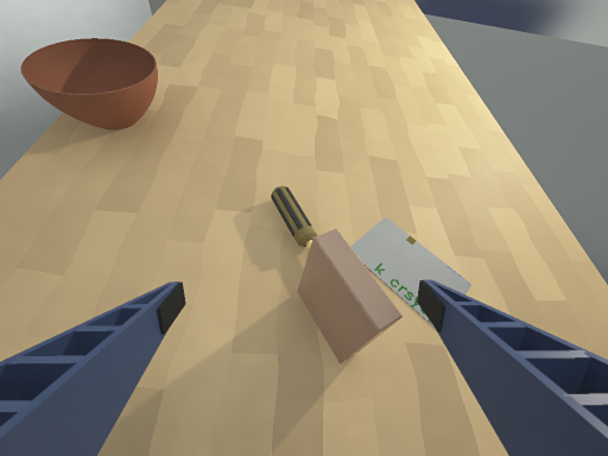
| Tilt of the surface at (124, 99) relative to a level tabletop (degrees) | 78 |
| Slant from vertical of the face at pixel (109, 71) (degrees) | 30 |
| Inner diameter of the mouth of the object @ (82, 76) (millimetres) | 95 |
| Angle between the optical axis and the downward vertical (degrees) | 37 |
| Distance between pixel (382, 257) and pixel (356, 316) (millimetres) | 102 |
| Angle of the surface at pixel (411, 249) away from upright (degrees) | 90 |
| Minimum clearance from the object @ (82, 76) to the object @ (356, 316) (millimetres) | 202 |
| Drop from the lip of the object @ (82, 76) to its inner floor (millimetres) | 43 |
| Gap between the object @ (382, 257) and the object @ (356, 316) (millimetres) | 41 |
